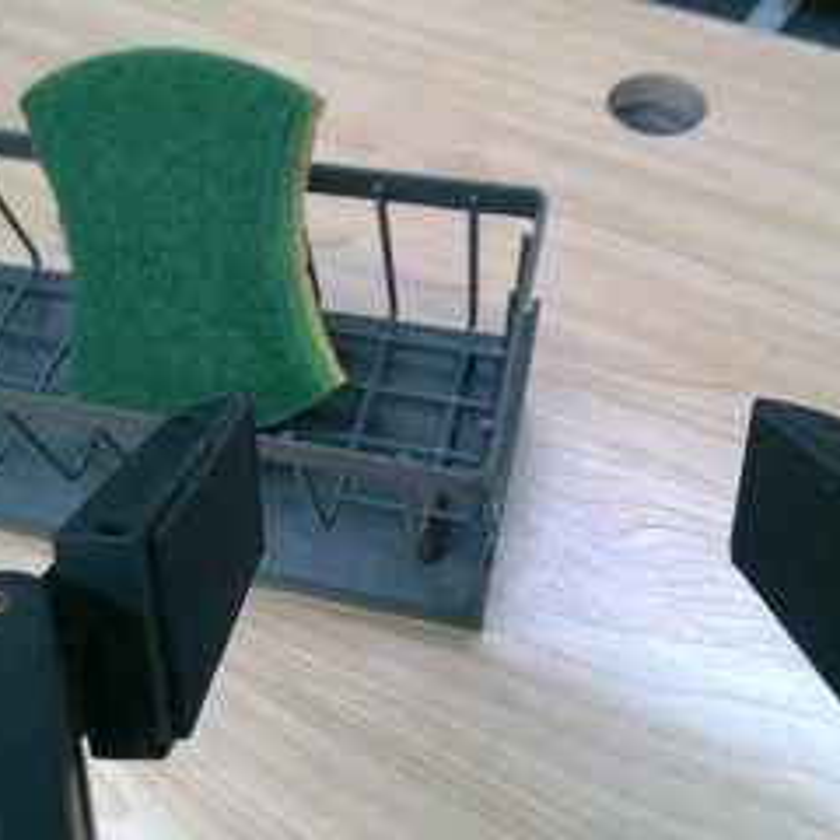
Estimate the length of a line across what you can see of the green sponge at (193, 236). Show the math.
Actual size ≈ 6.5 cm
Edge pixels: (68, 246), (302, 228)
Apparent size = sqrt((302 - 68)^2 + (246 - 228)^2) = 235 px
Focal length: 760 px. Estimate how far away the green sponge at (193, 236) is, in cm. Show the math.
Distance = focal length * actual size / apparent size = 760 * 6.5 / 235 = 21.0 cm
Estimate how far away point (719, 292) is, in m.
0.321
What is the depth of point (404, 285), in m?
0.329
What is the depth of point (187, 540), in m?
0.077
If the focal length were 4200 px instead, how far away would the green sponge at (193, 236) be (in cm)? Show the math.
Distance = focal length * actual size / apparent size = 4200 * 6.5 / 235 = 116.2 cm
